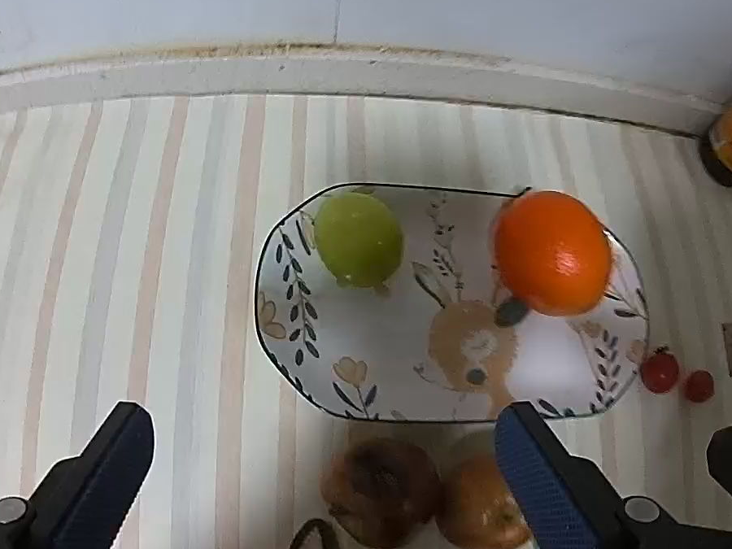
(1) If the arm reached for the image centre instead of the reddish apple, which way would it need to shift to reach the reddish apple, left or right?
[A] right [B] left
Solution: A
(2) From the camera's viewpoint, should the large orange at pixel (552, 253) be moved left or right to close the sideways gap to the green fruit at pixel (359, 238)?
[A] right [B] left
Solution: B
(3) If I'm looking into the lens and want the reddish apple moved next to the green fruit at pixel (359, 238), do I move it to my right or left?
[A] left [B] right
Solution: B
